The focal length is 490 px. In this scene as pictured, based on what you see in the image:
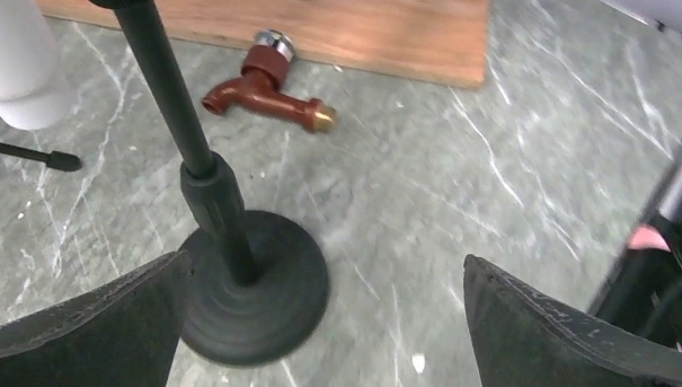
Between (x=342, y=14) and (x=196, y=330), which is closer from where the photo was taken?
(x=196, y=330)

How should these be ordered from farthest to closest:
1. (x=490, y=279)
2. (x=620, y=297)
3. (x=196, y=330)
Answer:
(x=620, y=297)
(x=196, y=330)
(x=490, y=279)

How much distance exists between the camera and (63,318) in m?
0.09

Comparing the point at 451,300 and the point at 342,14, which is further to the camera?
the point at 342,14

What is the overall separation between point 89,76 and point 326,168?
0.23 m

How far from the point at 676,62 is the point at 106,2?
52.4 cm

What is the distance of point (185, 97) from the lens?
0.562 feet

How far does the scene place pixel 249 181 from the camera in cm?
38.2

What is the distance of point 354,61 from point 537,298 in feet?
1.19

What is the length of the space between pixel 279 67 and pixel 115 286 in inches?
12.46

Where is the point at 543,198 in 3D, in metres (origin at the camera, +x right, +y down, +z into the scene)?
(0.161, 0.004, 0.385)

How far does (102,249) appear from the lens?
347mm

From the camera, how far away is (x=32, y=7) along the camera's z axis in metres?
0.14

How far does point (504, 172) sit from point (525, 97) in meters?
0.09

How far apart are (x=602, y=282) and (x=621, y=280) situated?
0.52 inches

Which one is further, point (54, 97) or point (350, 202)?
point (350, 202)

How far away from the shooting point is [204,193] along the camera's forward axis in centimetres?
21.2

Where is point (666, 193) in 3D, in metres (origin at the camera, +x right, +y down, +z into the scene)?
(0.265, 0.000, 0.391)

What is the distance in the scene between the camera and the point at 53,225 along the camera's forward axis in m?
0.35

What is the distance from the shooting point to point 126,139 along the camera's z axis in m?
0.40

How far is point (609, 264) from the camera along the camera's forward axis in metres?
0.36

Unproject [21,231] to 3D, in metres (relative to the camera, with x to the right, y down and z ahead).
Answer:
(-0.232, 0.028, 0.351)

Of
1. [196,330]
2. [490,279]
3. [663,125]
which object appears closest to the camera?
[490,279]
